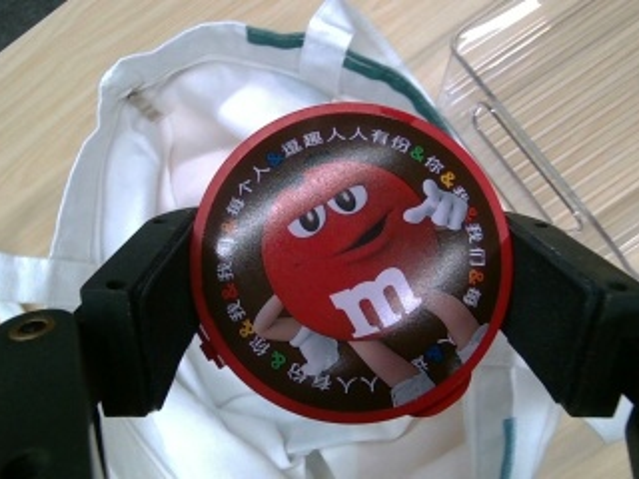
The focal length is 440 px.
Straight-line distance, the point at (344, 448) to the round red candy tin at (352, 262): 21cm.
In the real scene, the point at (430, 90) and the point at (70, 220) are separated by 24cm, point to point.
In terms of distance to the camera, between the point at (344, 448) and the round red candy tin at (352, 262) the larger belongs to the point at (344, 448).
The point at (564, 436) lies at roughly 27cm from the camera.
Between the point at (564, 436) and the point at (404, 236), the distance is 25cm.
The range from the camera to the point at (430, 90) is 30cm.
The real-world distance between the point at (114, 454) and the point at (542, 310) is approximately 24cm.
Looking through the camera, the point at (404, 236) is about 9cm away.
